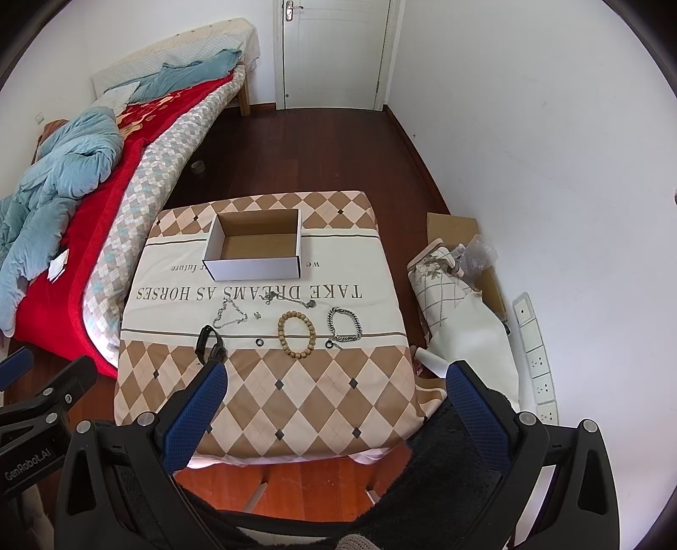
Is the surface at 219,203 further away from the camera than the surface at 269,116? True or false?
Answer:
false
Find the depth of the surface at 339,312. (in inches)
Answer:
~18.6 inches
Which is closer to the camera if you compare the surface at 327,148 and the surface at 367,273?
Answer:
the surface at 367,273
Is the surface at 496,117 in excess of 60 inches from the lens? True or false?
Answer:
false
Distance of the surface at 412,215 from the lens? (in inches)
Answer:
~50.0 inches
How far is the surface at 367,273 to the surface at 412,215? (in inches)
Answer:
~34.9 inches
